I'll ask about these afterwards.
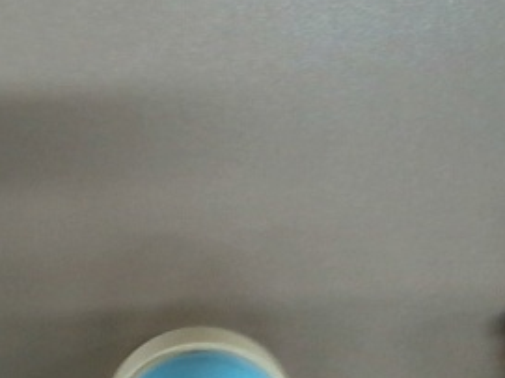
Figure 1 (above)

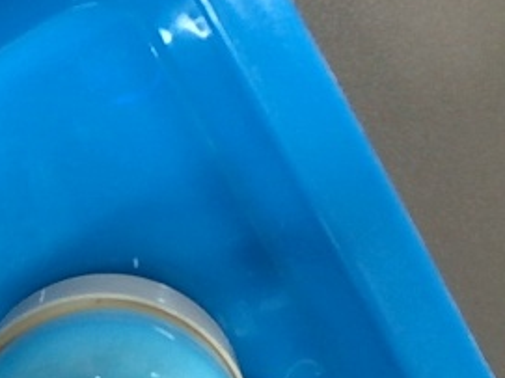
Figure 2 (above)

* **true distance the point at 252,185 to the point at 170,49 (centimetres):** 3.3
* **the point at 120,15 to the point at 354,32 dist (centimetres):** 5.1
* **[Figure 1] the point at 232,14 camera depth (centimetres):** 22.2
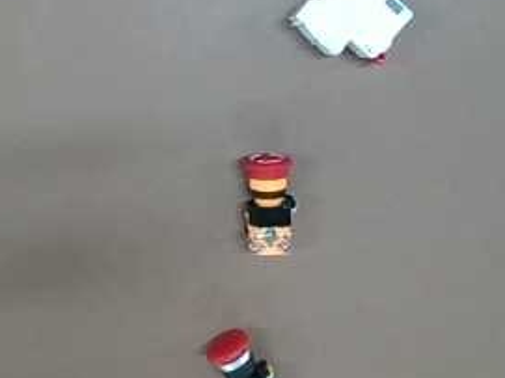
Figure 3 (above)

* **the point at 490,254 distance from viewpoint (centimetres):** 62.8
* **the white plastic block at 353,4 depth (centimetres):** 54.3
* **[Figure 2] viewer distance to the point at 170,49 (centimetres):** 14.8
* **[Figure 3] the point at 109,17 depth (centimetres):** 55.5
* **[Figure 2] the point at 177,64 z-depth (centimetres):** 14.8
